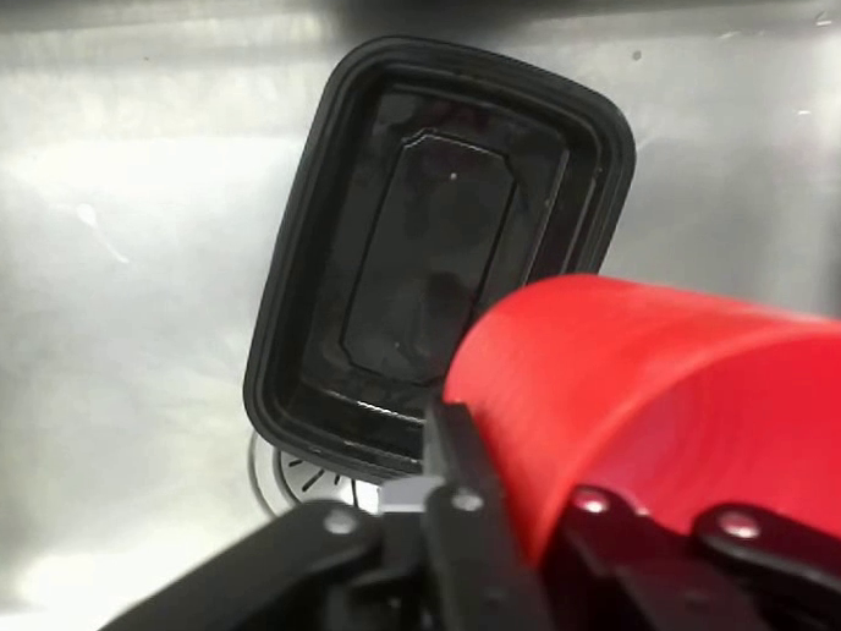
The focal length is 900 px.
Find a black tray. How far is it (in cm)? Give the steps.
Position in the image: (466, 159)
Opposite edges: (362, 477), (502, 57)
Apparent span = sqrt((502 - 362)^2 + (477 - 57)^2) = 443 px
Physical span: about 22.7 cm
Distance = focal length * physical span / apparent span = 900 * 22.7 / 443 = 46.1 cm
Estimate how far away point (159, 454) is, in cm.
55.3
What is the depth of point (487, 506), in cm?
12.7
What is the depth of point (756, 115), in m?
0.452
